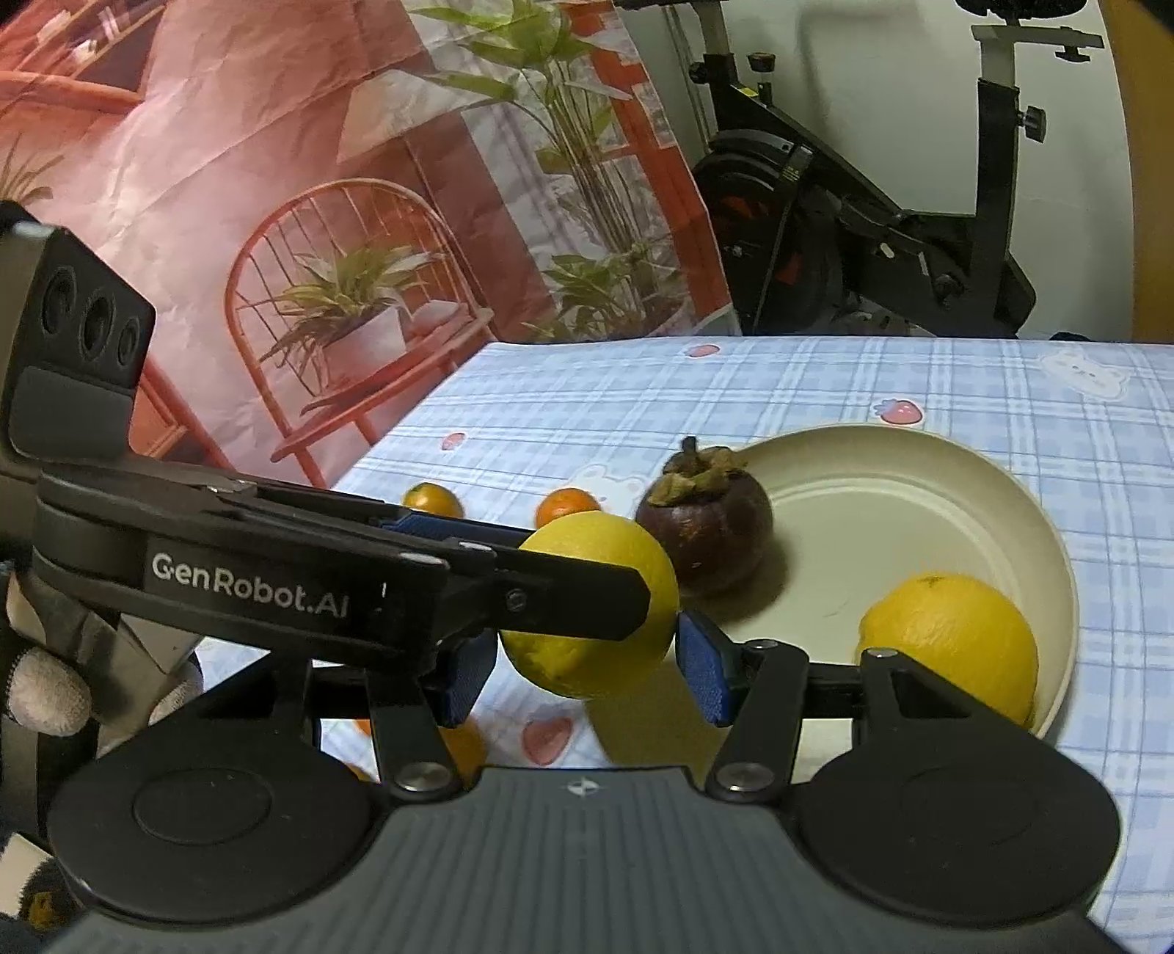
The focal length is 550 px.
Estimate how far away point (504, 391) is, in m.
0.500
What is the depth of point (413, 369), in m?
0.893
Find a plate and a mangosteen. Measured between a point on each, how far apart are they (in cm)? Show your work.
Plate: at (874, 505), depth ≈ 22.1 cm
Mangosteen: at (706, 511), depth ≈ 20.2 cm
Difference in the image plane ≈ 8.4 cm
Depth difference = 22.1 − 20.2 = 1.9 cm
Distance = √(difference in the image plane² + depth difference²) = √(8.4² + 1.9²) = 8.6 cm
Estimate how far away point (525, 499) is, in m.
0.352
